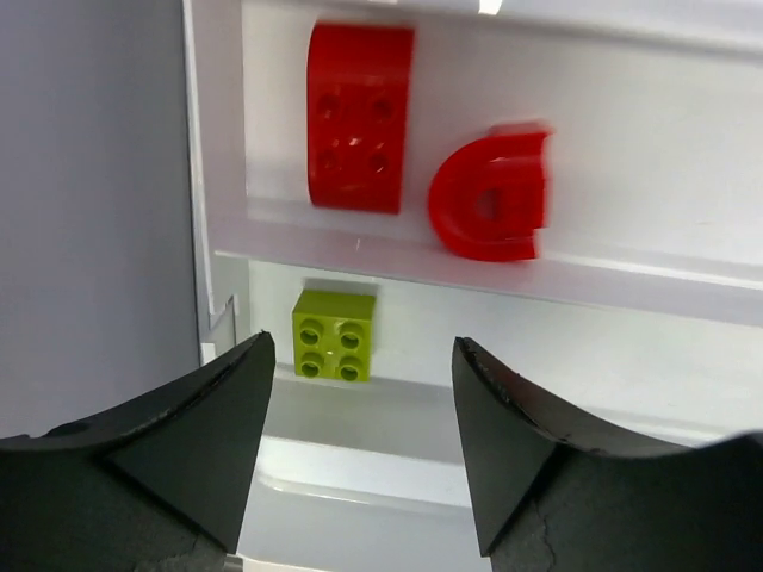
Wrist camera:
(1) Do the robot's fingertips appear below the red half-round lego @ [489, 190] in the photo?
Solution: yes
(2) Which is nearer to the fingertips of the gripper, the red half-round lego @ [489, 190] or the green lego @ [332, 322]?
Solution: the green lego
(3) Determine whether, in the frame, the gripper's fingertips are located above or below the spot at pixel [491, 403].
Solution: above
